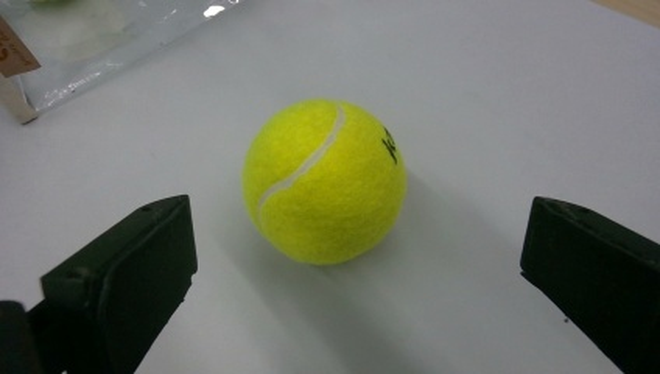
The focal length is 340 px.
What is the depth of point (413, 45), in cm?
22.8
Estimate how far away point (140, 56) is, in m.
0.232
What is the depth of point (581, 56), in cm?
21.7
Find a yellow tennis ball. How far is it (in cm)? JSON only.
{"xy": [324, 170], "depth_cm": 11.0}
